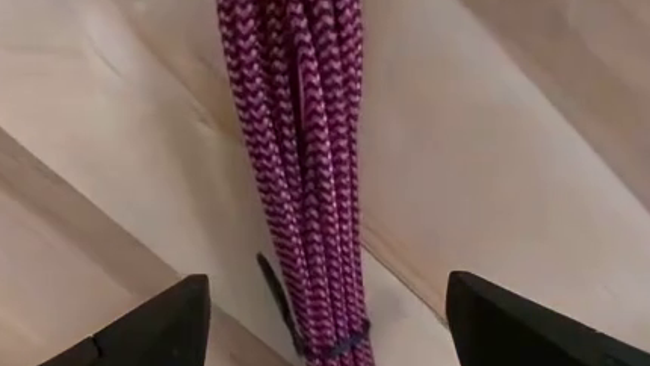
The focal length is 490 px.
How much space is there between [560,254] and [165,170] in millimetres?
91

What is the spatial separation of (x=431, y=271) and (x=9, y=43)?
107mm

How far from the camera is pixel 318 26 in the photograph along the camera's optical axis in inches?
3.64

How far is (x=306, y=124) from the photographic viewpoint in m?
0.10

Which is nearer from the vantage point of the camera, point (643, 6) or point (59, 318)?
point (643, 6)

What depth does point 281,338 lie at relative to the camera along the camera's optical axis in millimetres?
121

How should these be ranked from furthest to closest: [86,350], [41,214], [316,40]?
1. [41,214]
2. [316,40]
3. [86,350]

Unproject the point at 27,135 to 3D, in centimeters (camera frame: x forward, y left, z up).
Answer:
(10.9, 6.9, 1.1)

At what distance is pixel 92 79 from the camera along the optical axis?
4.11 inches

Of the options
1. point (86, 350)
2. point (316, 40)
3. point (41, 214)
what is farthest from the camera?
point (41, 214)

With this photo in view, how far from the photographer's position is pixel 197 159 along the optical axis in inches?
4.28

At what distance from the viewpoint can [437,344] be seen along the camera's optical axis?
0.12 metres

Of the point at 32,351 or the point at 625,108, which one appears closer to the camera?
the point at 625,108

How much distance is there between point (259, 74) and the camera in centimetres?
9.5

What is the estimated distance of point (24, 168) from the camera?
4.37 inches

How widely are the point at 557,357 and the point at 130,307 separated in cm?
9.6

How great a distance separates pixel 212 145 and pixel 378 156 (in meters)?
0.04

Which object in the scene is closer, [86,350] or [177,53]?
[86,350]

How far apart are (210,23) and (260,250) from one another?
0.168ft

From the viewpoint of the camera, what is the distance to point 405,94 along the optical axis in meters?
0.10

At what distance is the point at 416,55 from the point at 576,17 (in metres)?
0.03

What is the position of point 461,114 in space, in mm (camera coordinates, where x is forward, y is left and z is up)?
(104, -28, 14)

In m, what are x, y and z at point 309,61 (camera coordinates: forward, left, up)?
(0.093, 0.003, 0.023)
